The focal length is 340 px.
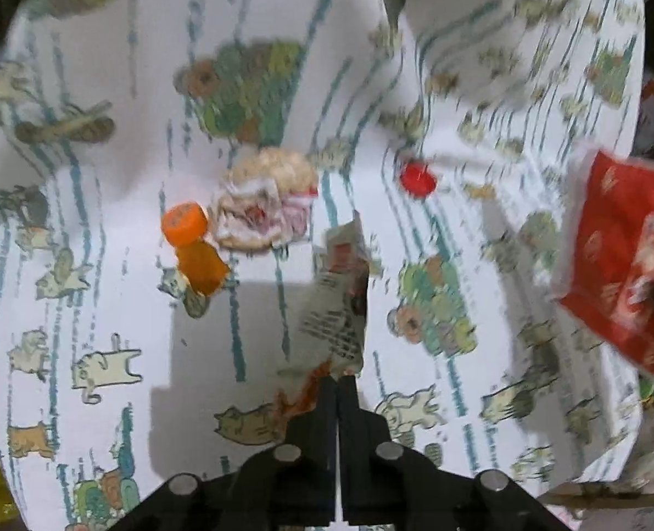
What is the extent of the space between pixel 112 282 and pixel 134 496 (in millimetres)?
134

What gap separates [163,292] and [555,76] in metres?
0.413

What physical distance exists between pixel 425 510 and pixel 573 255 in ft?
0.570

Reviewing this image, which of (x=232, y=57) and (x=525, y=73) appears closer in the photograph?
(x=232, y=57)

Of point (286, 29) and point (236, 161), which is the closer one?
point (286, 29)

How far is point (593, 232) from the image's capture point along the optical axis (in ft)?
0.480

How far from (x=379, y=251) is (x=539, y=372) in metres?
0.156

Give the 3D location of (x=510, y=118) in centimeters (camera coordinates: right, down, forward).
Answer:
(18.9, -15.9, 29.0)

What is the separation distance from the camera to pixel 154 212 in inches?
8.33

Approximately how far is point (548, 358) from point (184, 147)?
0.303m

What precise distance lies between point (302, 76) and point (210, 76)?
0.164 ft

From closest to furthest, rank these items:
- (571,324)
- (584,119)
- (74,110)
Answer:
(74,110) → (571,324) → (584,119)

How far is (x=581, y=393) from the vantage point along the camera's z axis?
0.683 feet

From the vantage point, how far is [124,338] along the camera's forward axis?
175mm

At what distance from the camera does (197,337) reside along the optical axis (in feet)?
0.607

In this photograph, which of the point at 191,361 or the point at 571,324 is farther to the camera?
the point at 571,324

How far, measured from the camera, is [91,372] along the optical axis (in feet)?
0.527

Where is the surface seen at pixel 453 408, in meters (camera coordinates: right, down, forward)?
(0.081, 0.089, 0.189)

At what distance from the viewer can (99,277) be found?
0.189 meters

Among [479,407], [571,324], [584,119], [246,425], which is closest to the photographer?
[246,425]

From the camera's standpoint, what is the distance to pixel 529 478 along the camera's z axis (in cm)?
17.0

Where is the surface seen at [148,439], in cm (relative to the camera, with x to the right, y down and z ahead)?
(-10.1, 9.5, 15.1)

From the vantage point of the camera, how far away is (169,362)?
175 millimetres
